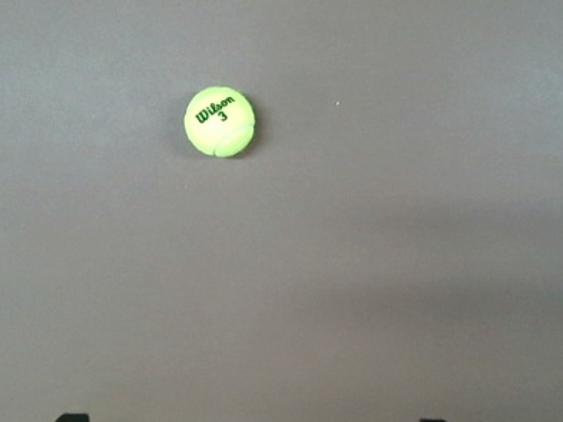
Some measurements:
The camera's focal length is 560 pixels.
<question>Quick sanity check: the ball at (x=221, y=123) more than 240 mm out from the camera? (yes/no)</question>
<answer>yes</answer>
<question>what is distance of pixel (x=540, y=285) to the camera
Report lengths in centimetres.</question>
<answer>roughly 61.1 cm</answer>
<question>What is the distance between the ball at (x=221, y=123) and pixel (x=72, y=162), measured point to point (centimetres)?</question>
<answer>roughly 18.2 cm</answer>
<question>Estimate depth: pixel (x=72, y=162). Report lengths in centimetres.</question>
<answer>roughly 59.9 cm</answer>
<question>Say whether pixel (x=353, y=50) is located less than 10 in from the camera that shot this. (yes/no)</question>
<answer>no</answer>
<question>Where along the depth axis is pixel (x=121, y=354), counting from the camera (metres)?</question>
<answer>roughly 0.623 m</answer>
